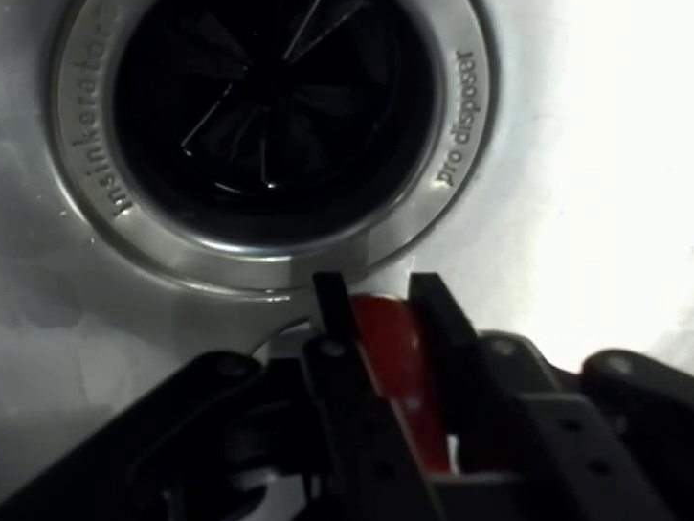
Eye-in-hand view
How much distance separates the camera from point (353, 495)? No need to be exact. It's about 0.09 metres away.
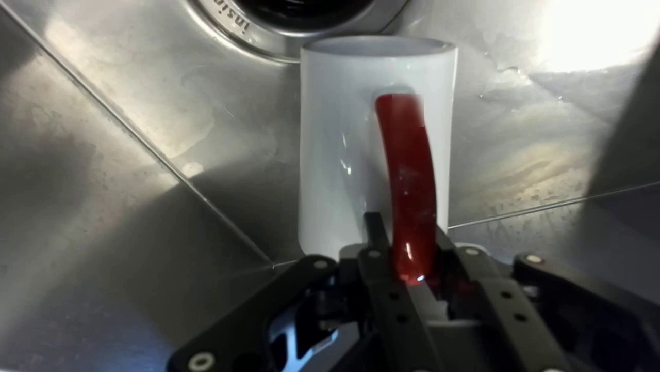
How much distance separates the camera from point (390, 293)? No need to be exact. It's about 0.10 metres away.
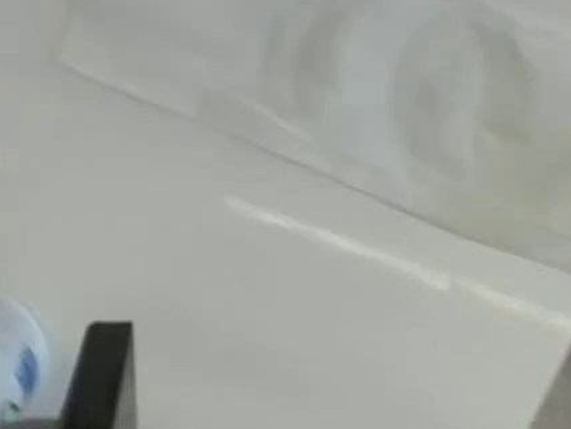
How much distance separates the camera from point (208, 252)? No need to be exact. It's about 0.42 metres away.
